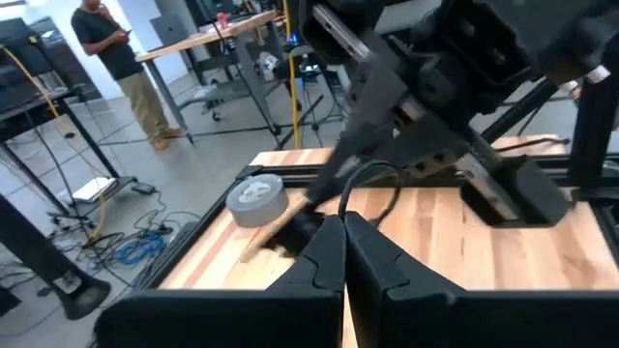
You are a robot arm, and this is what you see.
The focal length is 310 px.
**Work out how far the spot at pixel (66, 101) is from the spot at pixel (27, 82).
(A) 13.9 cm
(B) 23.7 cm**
B

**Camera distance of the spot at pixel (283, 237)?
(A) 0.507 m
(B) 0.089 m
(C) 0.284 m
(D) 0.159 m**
D

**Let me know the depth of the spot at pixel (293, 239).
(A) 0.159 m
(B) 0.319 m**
A

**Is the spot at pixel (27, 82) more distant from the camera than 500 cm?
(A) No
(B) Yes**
A

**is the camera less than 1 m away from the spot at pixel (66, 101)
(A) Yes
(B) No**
B

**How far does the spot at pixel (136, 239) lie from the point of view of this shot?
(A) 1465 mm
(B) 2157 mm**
B

